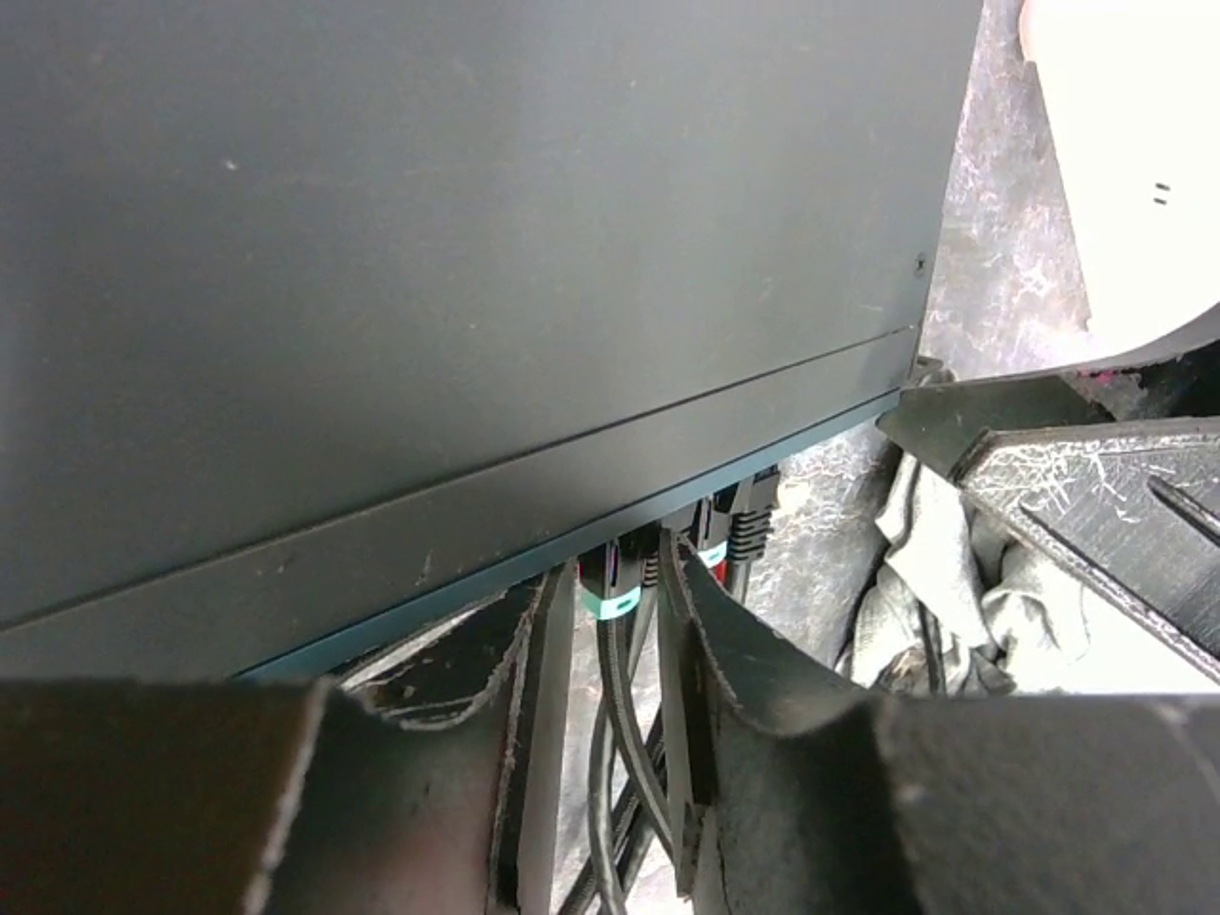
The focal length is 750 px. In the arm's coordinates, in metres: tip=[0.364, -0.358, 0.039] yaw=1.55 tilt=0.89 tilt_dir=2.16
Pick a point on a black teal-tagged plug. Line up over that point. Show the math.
Black teal-tagged plug: pixel (614, 599)
Going straight down, the gripper lands at: (612, 553)
Gap right in the image ≈ 0.000 m
Gap up in the image ≈ -0.010 m
Image right, in the arm's axes = (cos(yaw), sin(yaw)) = (cos(1.55), sin(1.55)) = (0.021, 1.000)
Image up, in the arm's axes = (-sin(yaw), cos(yaw)) = (-1.000, 0.021)
Move = gap right × image right + gap up × image up = 0.000 × (0.021, 1.000) + (-0.010) × (-1.000, 0.021) = (0.010, 0.000) m
New position = tip + move = (0.364, -0.358) + (0.010, 0.000) = (0.374, -0.358) m
Distance to move = √(0.010² + 0.000²) = 0.010 m
Already lined up (within 0.02 m)? 0.010 < 0.02, so yes
